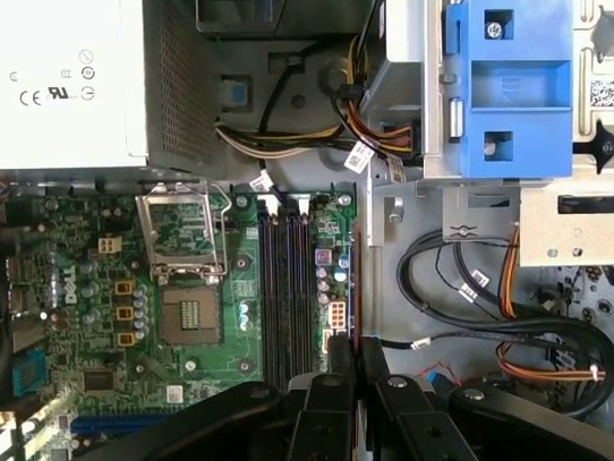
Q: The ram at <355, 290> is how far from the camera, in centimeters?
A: Estimated at 32.3 cm.
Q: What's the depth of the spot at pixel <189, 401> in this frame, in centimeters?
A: Approximately 32.8 cm.
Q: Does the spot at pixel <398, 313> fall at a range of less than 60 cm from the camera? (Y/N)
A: Y
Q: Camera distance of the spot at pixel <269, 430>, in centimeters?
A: 10.6 cm or so.
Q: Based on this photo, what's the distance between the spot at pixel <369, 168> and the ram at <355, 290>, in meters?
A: Roughly 0.088 m.
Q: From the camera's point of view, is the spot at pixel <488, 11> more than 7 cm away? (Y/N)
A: Y
